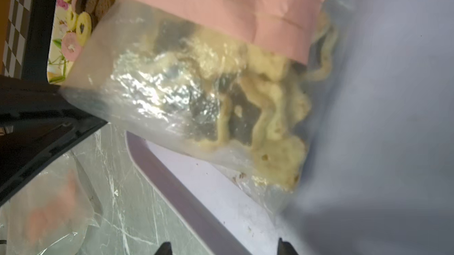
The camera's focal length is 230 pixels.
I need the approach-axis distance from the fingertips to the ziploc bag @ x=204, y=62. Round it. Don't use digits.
two centimetres

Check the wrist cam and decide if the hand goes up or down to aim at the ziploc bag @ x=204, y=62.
up

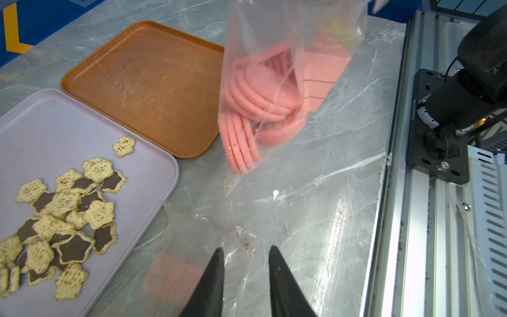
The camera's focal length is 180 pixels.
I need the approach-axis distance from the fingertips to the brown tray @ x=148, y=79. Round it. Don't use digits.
twenty-eight centimetres

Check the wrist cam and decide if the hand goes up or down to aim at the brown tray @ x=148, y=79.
up

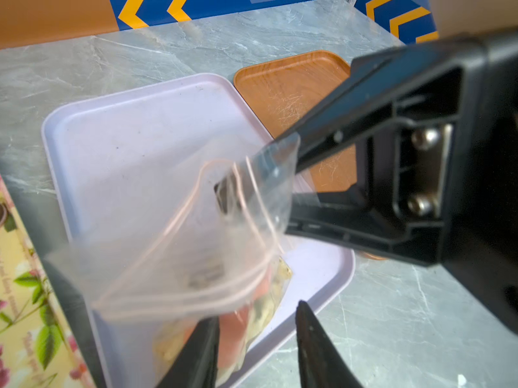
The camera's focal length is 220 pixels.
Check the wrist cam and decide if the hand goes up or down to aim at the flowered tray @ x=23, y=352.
down

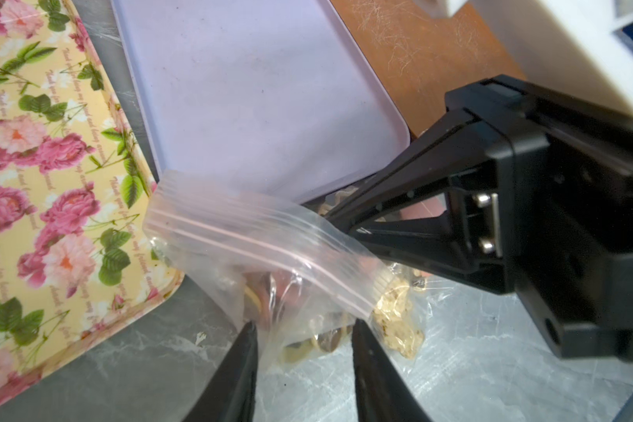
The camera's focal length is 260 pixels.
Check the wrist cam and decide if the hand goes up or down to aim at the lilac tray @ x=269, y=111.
up

